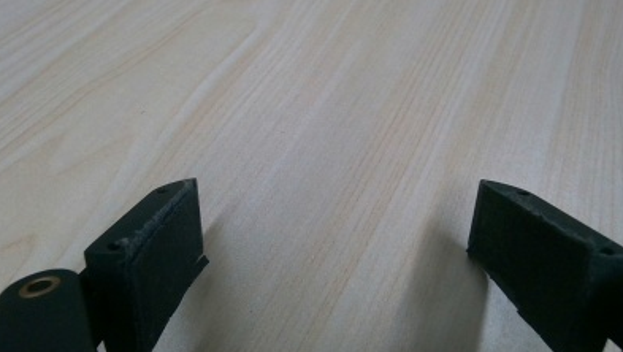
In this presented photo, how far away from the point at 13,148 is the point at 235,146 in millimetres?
78

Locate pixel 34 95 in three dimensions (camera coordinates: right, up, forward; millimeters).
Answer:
(-107, 31, 130)

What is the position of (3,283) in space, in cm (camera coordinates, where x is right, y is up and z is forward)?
(-8.9, -3.1, 9.7)

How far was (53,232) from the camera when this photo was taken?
0.343 ft

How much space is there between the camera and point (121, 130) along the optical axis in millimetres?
123

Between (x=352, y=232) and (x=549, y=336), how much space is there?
0.175 feet

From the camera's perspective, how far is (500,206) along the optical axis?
81 millimetres

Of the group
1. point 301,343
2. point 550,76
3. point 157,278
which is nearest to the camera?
point 157,278

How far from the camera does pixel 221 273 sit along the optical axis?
0.100 m

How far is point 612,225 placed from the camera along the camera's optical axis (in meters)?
0.109

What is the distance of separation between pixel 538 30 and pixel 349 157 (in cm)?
11.0

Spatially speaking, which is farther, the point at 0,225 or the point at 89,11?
the point at 89,11

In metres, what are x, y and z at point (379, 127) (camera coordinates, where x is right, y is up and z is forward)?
(0.025, 0.018, 0.125)

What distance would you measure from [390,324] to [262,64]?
106mm

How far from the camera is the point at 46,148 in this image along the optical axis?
0.119 metres

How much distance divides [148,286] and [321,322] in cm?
4.9

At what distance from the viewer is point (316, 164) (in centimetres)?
11.8

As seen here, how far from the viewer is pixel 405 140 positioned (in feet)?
0.404

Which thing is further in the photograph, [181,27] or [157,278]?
[181,27]

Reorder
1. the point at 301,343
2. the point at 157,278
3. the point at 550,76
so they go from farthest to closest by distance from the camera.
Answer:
the point at 550,76 > the point at 301,343 > the point at 157,278

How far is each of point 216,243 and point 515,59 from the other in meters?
0.139

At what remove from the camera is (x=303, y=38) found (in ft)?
0.482

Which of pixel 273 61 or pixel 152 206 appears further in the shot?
pixel 273 61
